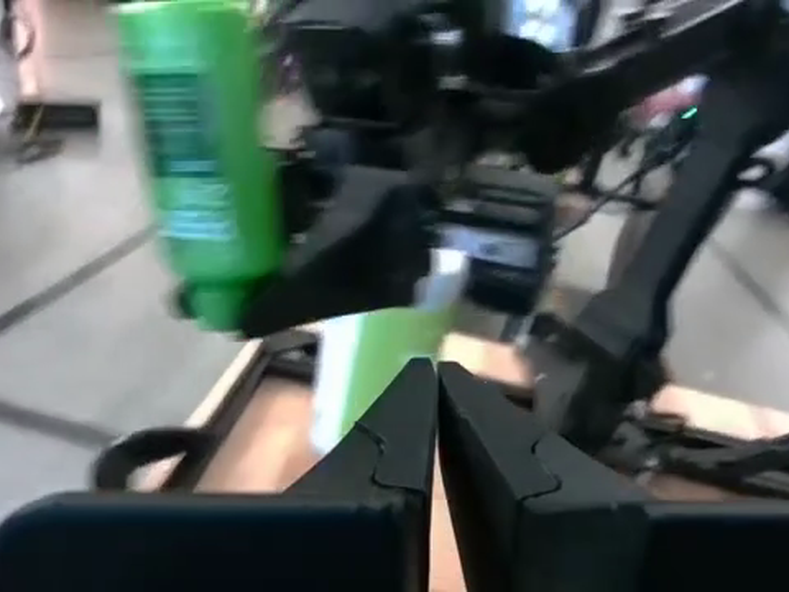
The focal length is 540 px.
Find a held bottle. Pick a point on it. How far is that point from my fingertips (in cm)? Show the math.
Where the fingertips would meet: at (434, 393), depth ≈ 11.0 cm
Held bottle: at (199, 157), depth ≈ 15.3 cm
Ahead = object depth - fingertip depth = 15.3 - 11.0 = 4.3 cm
Right of the fingertips ≈ -6.4 cm
Down from the fingertips ≈ -6.0 cm
Straight-line distance = √(ahead² + right² + down²) = √(4.3² + (-6.4)² + (-6.0)²) = 9.8 cm
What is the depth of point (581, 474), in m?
0.062
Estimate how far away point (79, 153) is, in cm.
366.2
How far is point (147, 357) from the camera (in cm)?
193.7
